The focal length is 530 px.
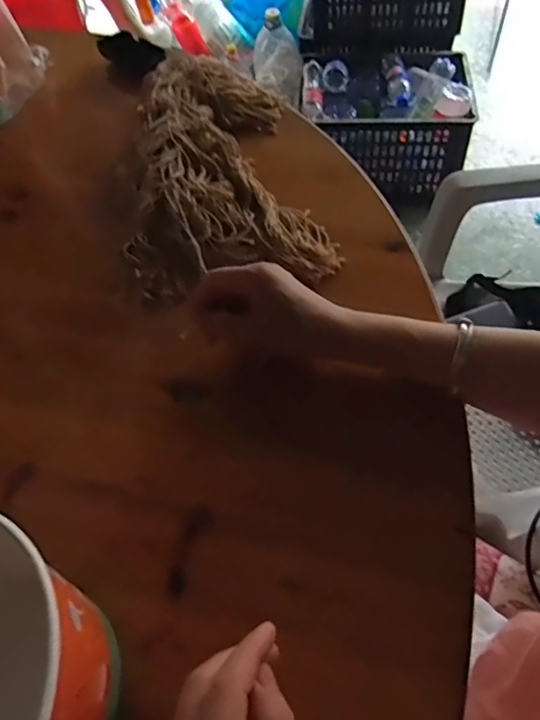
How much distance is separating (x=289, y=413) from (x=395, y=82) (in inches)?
53.41

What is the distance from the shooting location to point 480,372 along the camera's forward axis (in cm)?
38.4

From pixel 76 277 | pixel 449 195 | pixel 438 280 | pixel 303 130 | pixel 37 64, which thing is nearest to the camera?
pixel 76 277

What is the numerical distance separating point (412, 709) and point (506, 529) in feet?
1.355

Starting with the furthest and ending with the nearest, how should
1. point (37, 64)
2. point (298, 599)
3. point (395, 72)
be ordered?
point (395, 72)
point (37, 64)
point (298, 599)

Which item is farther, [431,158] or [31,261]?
[431,158]

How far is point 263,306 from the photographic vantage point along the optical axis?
1.319ft

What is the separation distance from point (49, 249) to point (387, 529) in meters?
0.450

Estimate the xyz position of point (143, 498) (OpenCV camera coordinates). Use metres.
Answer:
(-0.094, 0.102, 0.400)

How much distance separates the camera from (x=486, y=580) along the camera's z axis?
58.9 centimetres

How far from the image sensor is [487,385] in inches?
15.26

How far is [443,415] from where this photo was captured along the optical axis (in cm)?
39.6

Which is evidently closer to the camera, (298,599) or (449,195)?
(298,599)

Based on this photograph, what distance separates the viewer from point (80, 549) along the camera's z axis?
0.379 meters

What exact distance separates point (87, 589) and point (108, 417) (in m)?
0.132

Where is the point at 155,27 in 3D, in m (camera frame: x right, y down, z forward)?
(-0.294, -0.858, 1.340)

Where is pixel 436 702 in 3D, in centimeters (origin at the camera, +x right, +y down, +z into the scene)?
(10.1, 20.5, 32.4)

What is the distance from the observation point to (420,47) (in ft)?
5.100

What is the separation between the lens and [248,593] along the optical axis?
366mm

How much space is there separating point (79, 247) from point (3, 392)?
0.196m

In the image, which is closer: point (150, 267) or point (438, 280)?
point (150, 267)

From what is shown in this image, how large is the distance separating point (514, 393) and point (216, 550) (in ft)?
0.797

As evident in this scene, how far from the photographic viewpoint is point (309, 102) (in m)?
1.455
